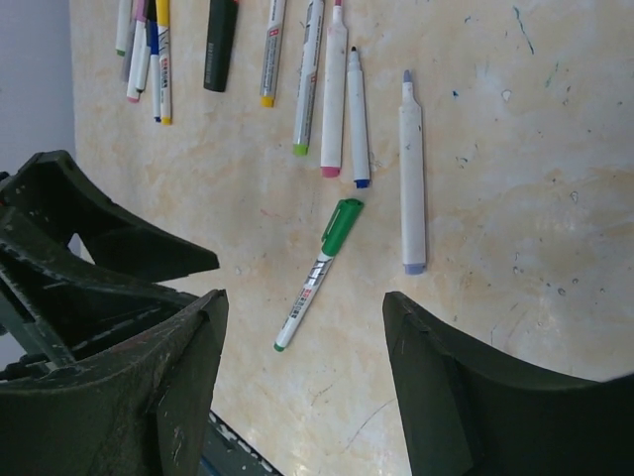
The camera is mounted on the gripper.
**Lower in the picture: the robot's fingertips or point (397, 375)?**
In the picture, point (397, 375) appears lower than the robot's fingertips.

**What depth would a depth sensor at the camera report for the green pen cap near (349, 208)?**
9.6 inches from the camera.

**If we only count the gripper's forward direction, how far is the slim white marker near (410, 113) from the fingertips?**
Roughly 4.2 inches ahead of the tips.

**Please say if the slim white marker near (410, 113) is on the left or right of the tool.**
Looks like right.

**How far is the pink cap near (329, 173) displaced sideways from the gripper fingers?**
Probably 0.5 inches to the right.

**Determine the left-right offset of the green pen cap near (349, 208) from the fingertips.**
1.0 inches to the right, more or less.

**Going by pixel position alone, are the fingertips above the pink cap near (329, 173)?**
No.

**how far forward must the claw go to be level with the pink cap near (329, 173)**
That'd be 4.6 inches.

